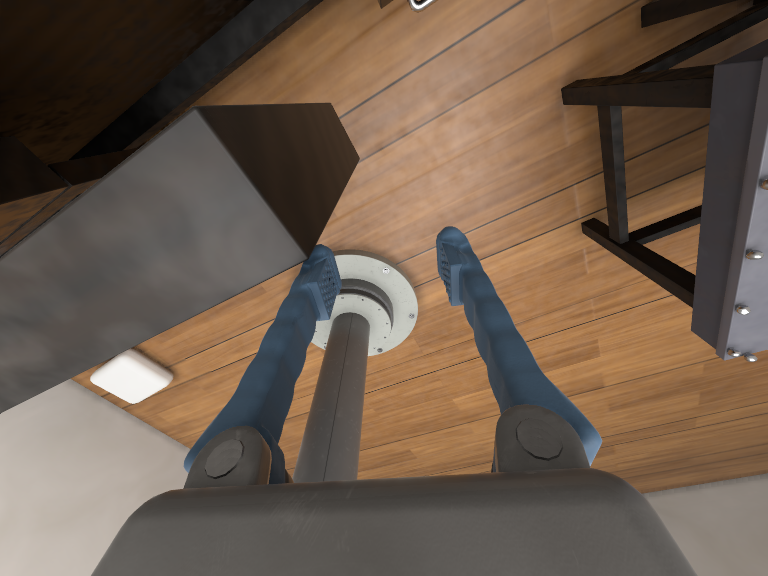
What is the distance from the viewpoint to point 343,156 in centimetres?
32.3

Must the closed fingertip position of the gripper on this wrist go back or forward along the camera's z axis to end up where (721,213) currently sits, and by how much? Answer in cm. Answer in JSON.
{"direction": "forward", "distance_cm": 28.4}

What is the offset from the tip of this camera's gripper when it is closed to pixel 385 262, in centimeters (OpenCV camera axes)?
(0.4, -7.9, 88.4)

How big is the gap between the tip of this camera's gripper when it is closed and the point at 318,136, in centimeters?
16.3

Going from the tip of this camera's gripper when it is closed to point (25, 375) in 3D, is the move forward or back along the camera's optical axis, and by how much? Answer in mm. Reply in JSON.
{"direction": "forward", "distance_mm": 35}

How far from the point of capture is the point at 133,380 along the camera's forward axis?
54.65 inches

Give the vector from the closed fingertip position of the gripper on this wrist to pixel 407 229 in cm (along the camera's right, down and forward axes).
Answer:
(8.4, -19.6, 85.1)

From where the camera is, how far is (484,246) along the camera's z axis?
1.059 metres

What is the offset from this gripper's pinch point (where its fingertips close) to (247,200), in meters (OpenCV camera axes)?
(-0.067, -0.025, -0.040)

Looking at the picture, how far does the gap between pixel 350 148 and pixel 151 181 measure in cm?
29.1

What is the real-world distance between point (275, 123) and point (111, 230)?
0.362 feet

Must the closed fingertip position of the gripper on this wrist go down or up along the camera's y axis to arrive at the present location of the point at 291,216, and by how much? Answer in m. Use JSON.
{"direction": "up", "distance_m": 0.022}

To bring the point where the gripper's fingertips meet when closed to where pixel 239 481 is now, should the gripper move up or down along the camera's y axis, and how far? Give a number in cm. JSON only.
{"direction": "down", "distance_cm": 6.2}

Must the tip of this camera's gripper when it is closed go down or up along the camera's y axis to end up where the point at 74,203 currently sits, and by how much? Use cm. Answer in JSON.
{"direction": "up", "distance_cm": 2.4}

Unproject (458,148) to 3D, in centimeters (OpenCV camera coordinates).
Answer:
(23.2, -43.4, 87.8)

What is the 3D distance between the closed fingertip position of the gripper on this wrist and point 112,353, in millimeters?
201

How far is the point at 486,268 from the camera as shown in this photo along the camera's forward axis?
1111mm

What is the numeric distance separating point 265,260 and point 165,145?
64 mm

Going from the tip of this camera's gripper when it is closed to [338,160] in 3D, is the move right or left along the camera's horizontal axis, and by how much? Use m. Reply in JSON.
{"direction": "left", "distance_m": 0.049}

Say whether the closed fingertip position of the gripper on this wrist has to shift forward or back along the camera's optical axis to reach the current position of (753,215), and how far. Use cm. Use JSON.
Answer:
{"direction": "forward", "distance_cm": 23.5}
